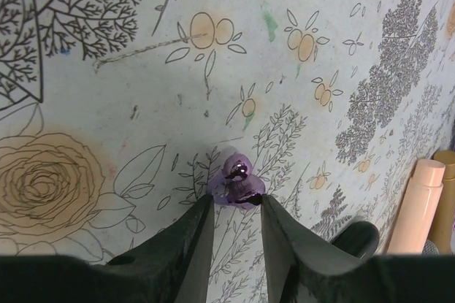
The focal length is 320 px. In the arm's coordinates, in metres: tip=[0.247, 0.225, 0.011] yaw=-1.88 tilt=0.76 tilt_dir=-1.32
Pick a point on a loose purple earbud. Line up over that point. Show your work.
Loose purple earbud: pixel (238, 185)
Going straight down, the gripper lands at: (236, 201)
Error right in the picture ≈ -0.001 m
Error up in the picture ≈ 0.009 m
Picture right, in the arm's axes = (cos(yaw), sin(yaw)) = (cos(-1.88), sin(-1.88)) = (-0.304, -0.953)
Picture up, in the arm's axes = (-sin(yaw), cos(yaw)) = (0.953, -0.304)
Move = error right × picture right + error up × picture up = -0.001 × (-0.304, -0.953) + 0.009 × (0.953, -0.304) = (0.009, -0.002) m
New position = tip + move = (0.247, 0.225) + (0.009, -0.002) = (0.256, 0.223) m
Distance to move = √(0.009² + (-0.002)²) = 0.009 m
Lined up already (within 0.02 m)? 0.009 < 0.02, so yes
